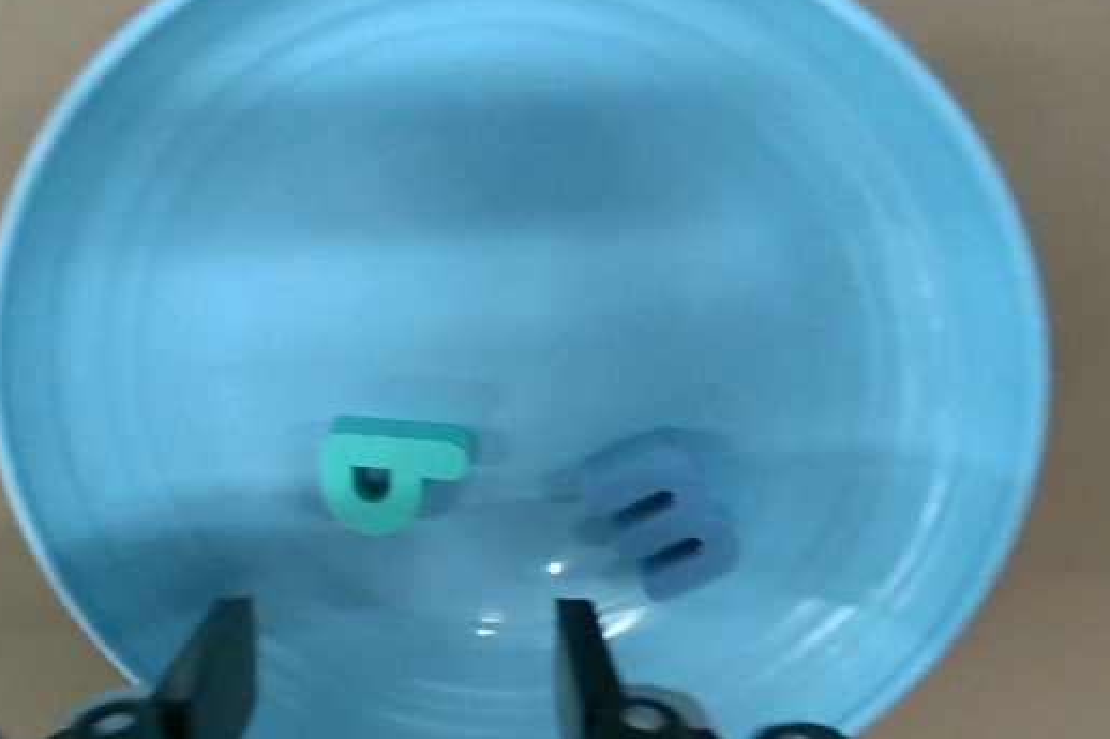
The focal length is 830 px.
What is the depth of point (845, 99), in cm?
13.7
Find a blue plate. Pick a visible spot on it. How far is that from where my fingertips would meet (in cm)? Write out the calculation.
Where the fingertips would meet: at (402, 638), depth ≈ 16.4 cm
Blue plate: at (189, 80), depth ≈ 14.7 cm
Forward = object depth − fingertip depth = 14.7 − 16.4 = -1.7 cm
Right of the fingertips ≈ -3.7 cm
Down from the fingertips ≈ -10.5 cm
Distance = √(forward² + right² + down²) = √((-1.7)² + (-3.7)² + (-10.5)²) = 11.3 cm
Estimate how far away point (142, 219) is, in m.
0.159
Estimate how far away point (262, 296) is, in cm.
16.9
